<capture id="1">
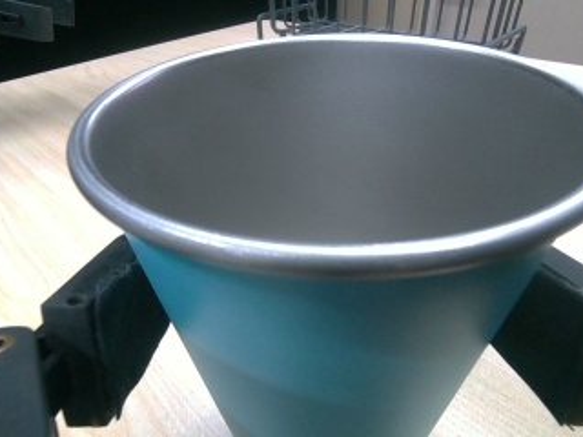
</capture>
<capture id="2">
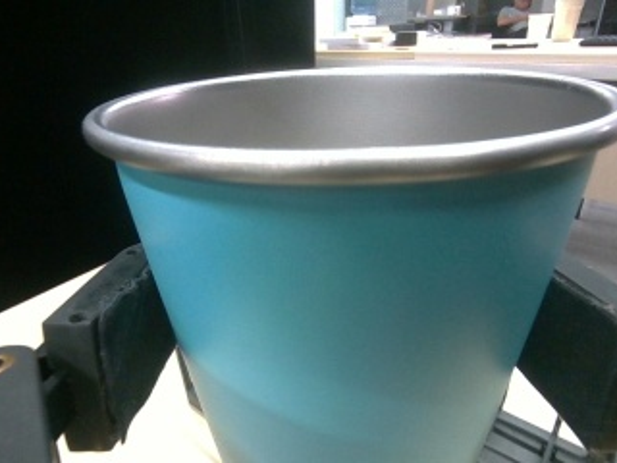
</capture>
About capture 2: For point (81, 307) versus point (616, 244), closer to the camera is point (81, 307).
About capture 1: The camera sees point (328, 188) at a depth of 11 cm.
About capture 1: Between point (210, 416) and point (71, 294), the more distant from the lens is point (210, 416).
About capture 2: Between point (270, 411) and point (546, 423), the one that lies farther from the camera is point (546, 423).
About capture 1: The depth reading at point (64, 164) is 29 cm.
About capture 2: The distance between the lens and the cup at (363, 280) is 5 cm.
